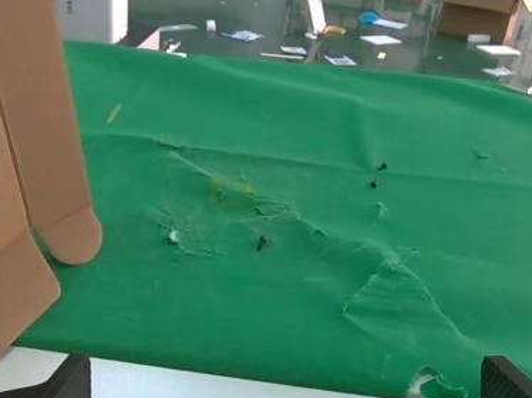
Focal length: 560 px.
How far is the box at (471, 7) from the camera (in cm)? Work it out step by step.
Physical size ≈ 55.7 cm
Edge pixels: (443, 2), (517, 15)
Size in the image = √((517 − 443)² + (15 − 2)²) = 75 px
Distance from the camera = focal length × physical size ÷ size in the image = 560 × 55.7 ÷ 75 = 415.9 cm
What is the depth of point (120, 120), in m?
0.604
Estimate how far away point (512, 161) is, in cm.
56.7
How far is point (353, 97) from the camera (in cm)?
71.0
